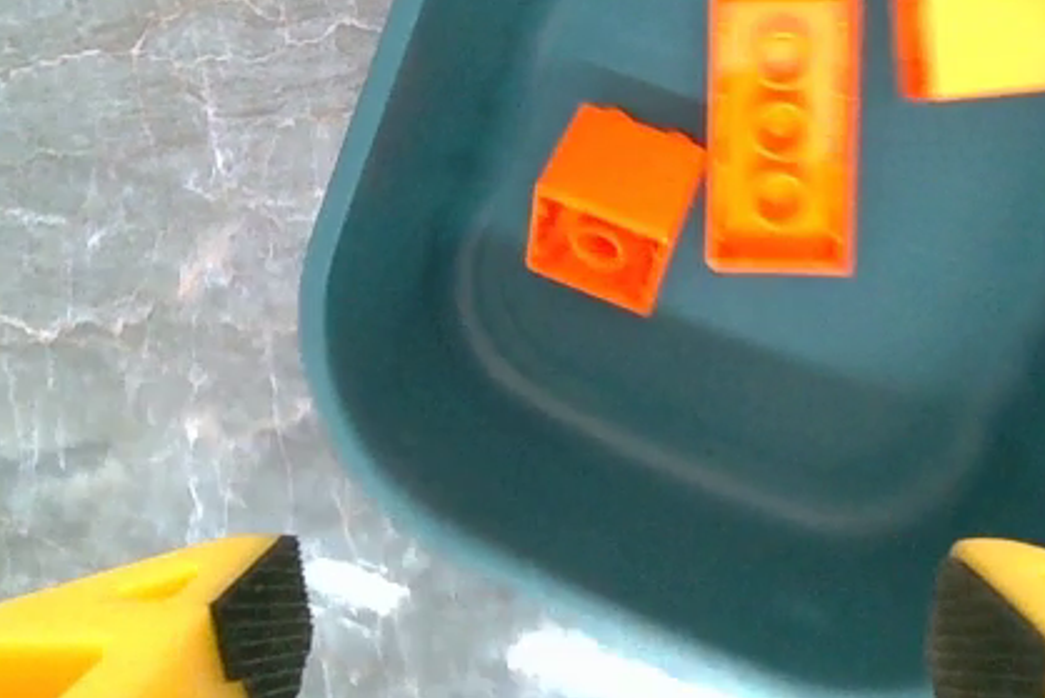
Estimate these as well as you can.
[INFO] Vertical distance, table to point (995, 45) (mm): 33
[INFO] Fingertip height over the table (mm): 154
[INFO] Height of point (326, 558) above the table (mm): 0
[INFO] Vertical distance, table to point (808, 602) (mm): 35
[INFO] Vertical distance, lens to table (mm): 244
